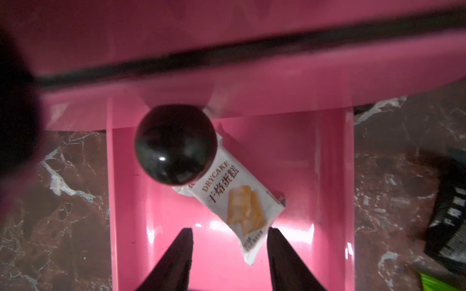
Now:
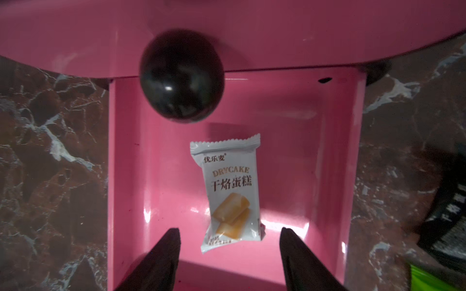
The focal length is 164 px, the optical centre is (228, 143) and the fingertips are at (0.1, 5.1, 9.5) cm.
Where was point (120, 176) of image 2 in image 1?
[121, 211]
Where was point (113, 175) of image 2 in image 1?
[115, 210]
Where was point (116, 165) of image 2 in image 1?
[116, 201]
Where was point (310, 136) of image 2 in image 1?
[306, 150]
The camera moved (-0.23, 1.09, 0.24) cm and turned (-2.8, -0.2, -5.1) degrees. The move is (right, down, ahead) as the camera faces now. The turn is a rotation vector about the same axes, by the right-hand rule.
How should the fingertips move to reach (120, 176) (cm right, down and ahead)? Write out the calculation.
Match in image 1: (121, 211)
Lens distortion: small, but non-square pixels can throw off triangulation
Estimated depth ~ 13.4 cm
Right of the camera = (x - centre x) * depth / focal length = (120 - 228) * 13.4 / 164 = -8.8 cm
Down from the camera = (y - centre y) * depth / focal length = (176 - 143) * 13.4 / 164 = 2.7 cm
From the fingertips = (right, down, depth) - fingertips = (-8.8, 2.7, 13.4) - (0.1, 5.1, 9.5) = (-8.9, -2.4, 3.9) cm
Is that point where the fingertips would close? no
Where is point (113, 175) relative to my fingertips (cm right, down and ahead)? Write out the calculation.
Match in image 1: (115, 210)
Lens distortion: small, but non-square pixels can throw off triangulation
Estimated depth ~ 13.0 cm
Right of the camera = (x - centre x) * depth / focal length = (113 - 228) * 13.0 / 164 = -9.1 cm
Down from the camera = (y - centre y) * depth / focal length = (175 - 143) * 13.0 / 164 = 2.5 cm
From the fingertips = (right, down, depth) - fingertips = (-9.1, 2.5, 13.0) - (0.1, 5.1, 9.5) = (-9.2, -2.6, 3.5) cm
Is that point where the fingertips would close? no
